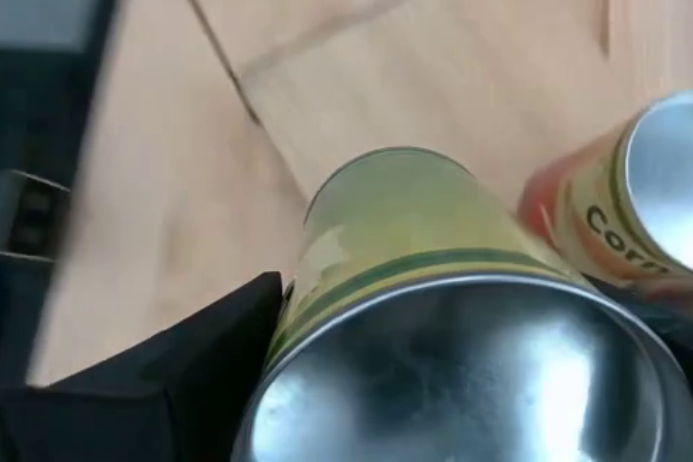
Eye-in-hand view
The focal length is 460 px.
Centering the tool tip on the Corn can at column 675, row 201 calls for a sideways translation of 9 cm to the right.
